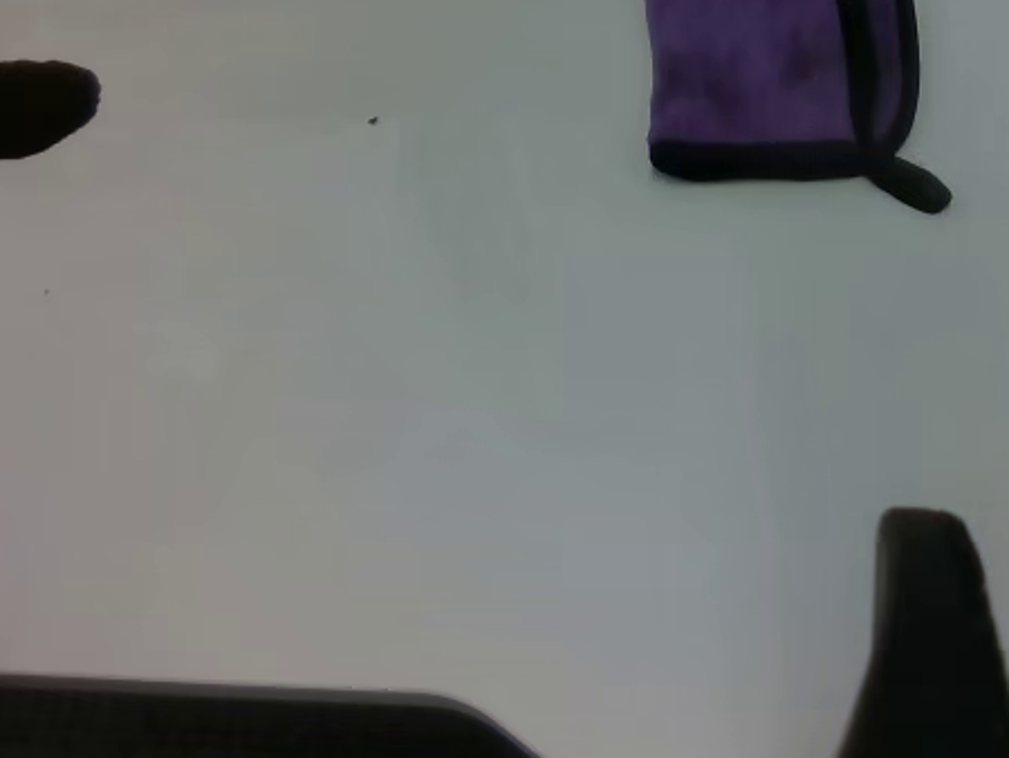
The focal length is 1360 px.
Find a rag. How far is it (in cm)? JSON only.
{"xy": [774, 68], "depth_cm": 59.6}
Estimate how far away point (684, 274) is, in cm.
55.1
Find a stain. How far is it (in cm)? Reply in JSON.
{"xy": [34, 108], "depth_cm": 60.1}
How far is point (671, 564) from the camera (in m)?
0.485
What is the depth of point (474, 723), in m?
0.457
